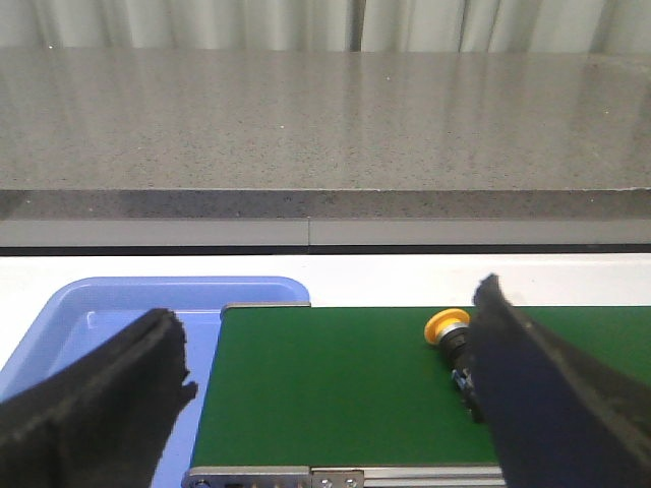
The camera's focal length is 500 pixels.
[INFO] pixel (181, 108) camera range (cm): 79.6
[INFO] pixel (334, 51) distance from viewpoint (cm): 112.6
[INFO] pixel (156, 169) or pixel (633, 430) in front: pixel (633, 430)
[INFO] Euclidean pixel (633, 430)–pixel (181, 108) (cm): 80.6
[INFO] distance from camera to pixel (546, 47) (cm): 115.4
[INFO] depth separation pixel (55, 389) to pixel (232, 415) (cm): 27.4
